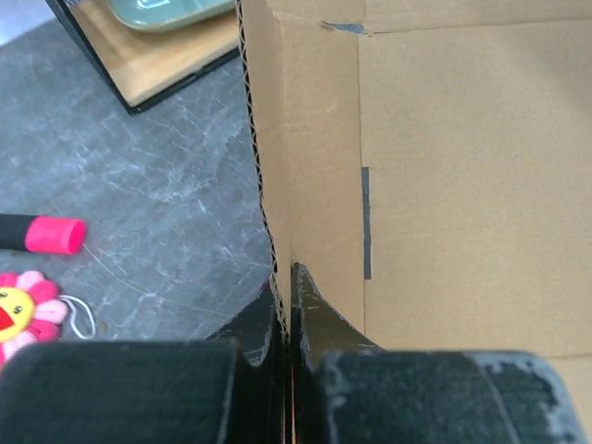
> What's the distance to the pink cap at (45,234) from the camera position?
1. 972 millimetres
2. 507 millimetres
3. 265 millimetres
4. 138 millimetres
3
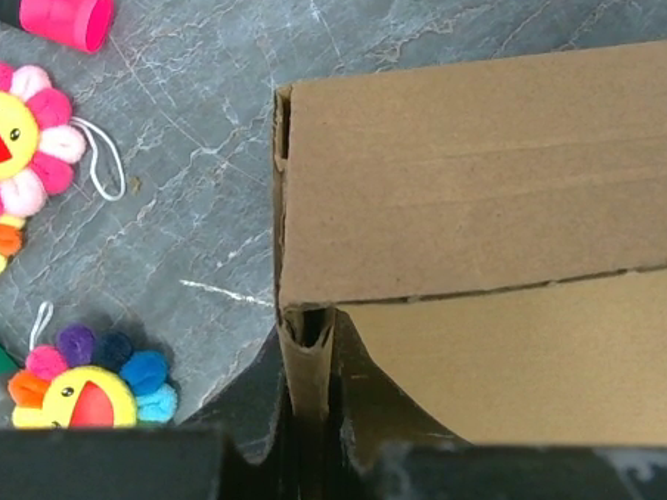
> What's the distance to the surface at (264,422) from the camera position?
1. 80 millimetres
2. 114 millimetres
1
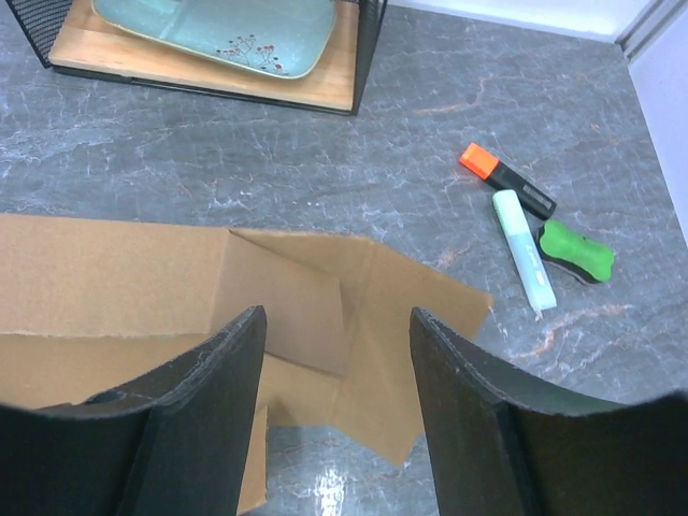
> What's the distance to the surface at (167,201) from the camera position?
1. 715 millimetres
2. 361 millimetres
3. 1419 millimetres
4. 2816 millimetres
2
